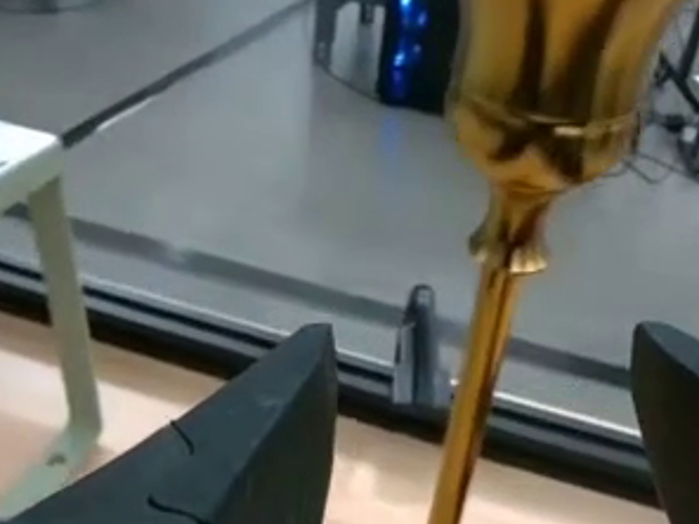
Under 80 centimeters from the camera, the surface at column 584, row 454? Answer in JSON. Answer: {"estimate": true}
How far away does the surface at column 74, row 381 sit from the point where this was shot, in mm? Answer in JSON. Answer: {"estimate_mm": 318}
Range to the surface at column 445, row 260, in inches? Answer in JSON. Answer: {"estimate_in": 77.2}
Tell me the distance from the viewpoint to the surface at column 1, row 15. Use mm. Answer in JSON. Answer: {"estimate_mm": 3058}
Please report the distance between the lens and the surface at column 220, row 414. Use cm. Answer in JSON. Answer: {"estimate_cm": 7.9}
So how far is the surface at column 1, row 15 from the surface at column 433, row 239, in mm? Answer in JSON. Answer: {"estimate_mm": 2062}
